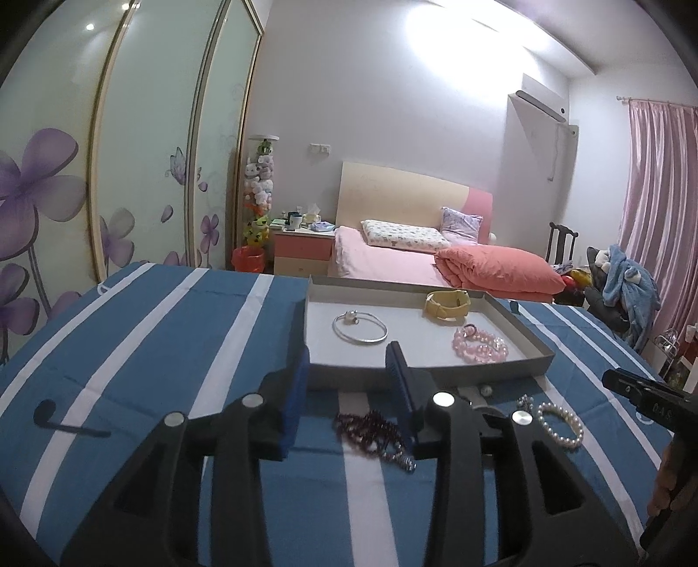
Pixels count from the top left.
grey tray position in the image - (420,352)
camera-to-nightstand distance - 6.6 feet
